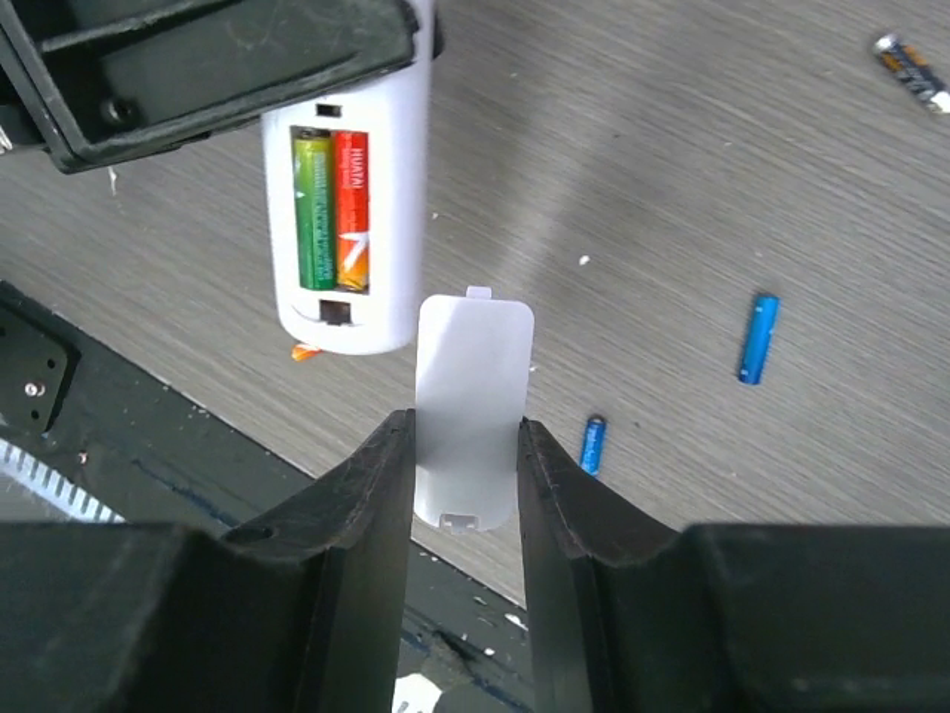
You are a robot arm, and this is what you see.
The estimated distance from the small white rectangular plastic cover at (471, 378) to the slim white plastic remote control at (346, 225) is 2.2 inches.
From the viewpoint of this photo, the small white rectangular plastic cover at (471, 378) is 5.4 inches away.
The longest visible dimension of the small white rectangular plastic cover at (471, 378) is 2.5 inches.
